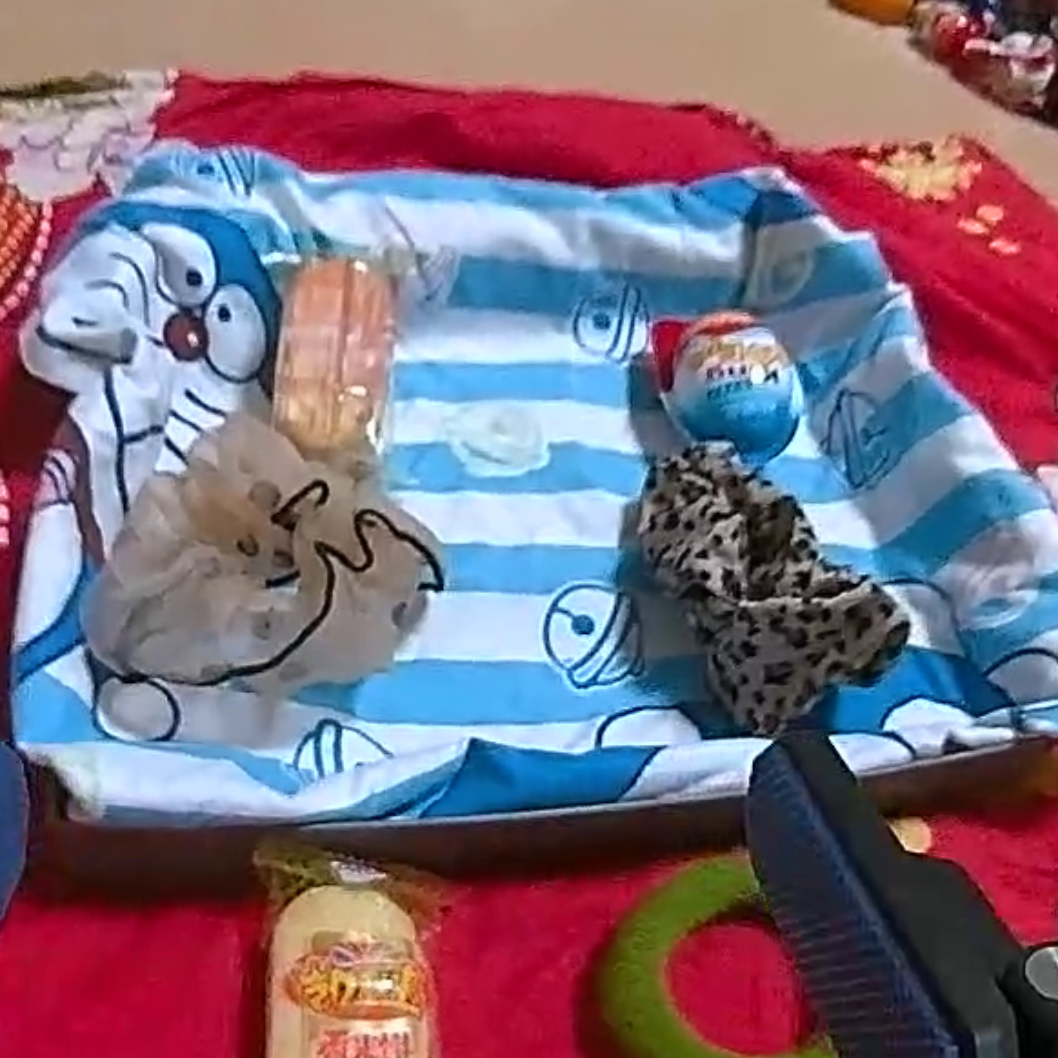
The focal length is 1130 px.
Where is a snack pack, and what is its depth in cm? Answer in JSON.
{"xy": [335, 351], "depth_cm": 37.0}
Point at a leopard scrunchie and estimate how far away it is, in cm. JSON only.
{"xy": [762, 593], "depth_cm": 32.7}
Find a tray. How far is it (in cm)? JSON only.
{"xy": [526, 795], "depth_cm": 27.0}
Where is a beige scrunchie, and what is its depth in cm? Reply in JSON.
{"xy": [262, 566], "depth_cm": 29.3}
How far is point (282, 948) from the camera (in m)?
0.247
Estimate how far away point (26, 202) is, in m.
0.454
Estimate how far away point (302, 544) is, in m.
0.295
